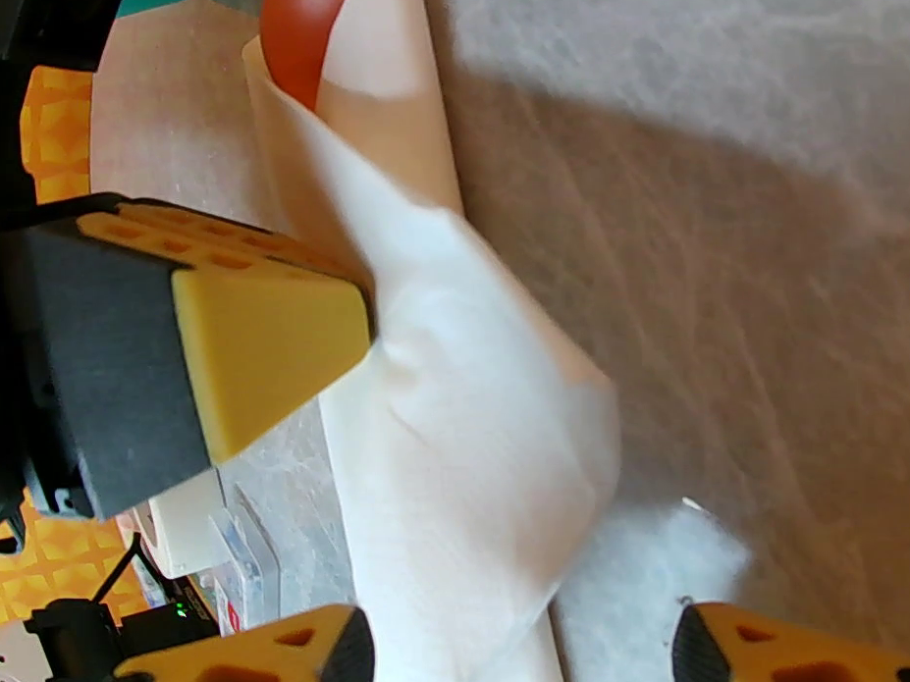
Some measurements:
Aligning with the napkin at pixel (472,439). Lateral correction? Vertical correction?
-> 0.9 cm to the left and 0.9 cm up
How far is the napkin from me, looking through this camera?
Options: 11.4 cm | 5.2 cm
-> 11.4 cm
